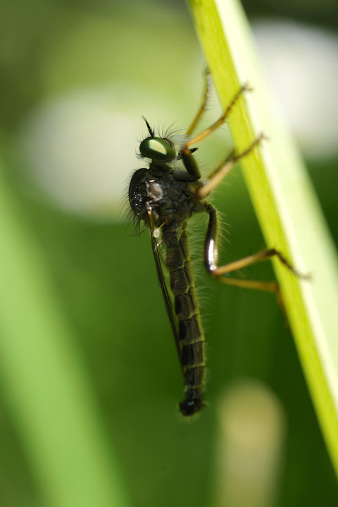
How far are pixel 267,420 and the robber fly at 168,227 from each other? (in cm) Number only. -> 1.3
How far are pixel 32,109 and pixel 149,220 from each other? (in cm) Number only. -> 1.1
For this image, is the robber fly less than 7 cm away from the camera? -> Yes
